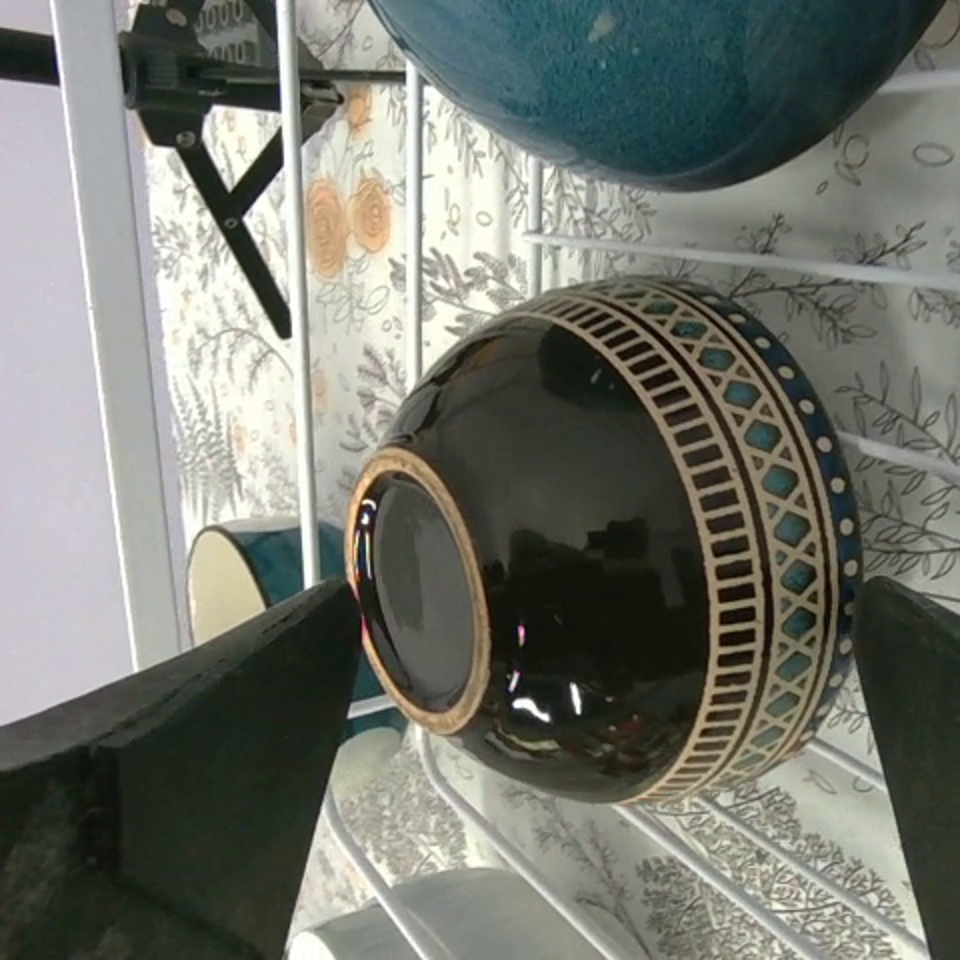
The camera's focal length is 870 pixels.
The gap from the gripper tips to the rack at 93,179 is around 0.128 meters.
